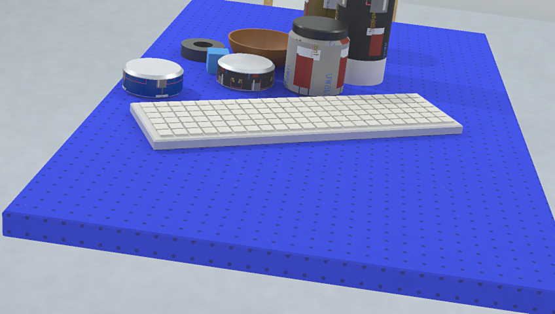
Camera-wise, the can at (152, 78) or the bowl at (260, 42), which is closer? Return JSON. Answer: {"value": "can"}
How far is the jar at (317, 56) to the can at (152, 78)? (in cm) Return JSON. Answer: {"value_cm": 24}
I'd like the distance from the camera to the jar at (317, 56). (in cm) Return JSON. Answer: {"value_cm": 130}
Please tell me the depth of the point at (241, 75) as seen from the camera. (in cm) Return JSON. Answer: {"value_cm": 131}
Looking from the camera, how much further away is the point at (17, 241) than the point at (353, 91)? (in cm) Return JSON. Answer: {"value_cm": 122}
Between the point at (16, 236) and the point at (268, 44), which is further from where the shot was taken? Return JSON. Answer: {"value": "point at (268, 44)"}
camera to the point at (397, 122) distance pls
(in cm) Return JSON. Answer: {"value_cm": 123}
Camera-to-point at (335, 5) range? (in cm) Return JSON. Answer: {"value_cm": 151}
